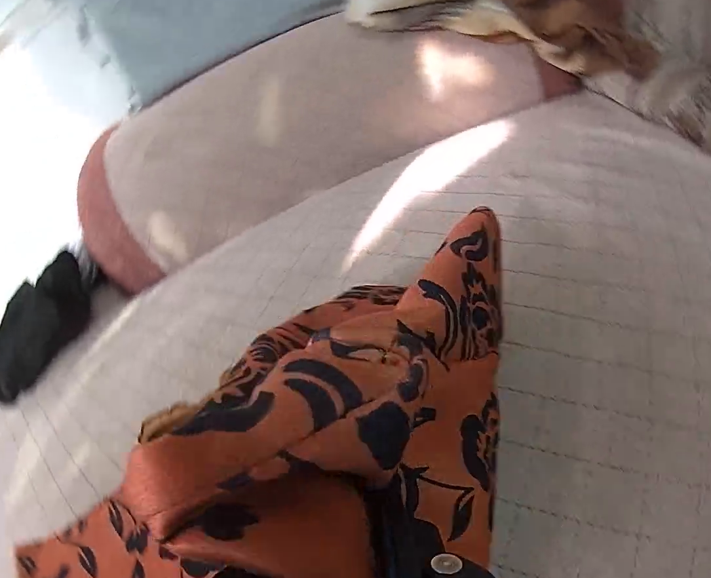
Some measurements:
Is the spot at pixel <377, 178> nearer to the point the photo was taken from than the spot at pixel <667, 303>? (Y/N) N
Which would the camera see as farther away: the spot at pixel <306, 196> or the spot at pixel <293, 270>? The spot at pixel <306, 196>
What's the distance to the spot at pixel <209, 498> from the camera position? Use cm. Round it. ~6 centimeters
Looking at this photo, what's the depth of the spot at pixel <526, 245>? Use cm. Round it. ~29 centimeters
how far is it the spot at pixel <377, 178> to the spot at pixel <306, 196>
Use cm. Round it. ~13 centimeters
Say the depth of the spot at pixel <579, 213>. Use cm. Round it. ~30 centimeters
How far off is the spot at pixel <526, 245> from the spot at pixel <667, 303>? Use cm. Round it. ~12 centimeters
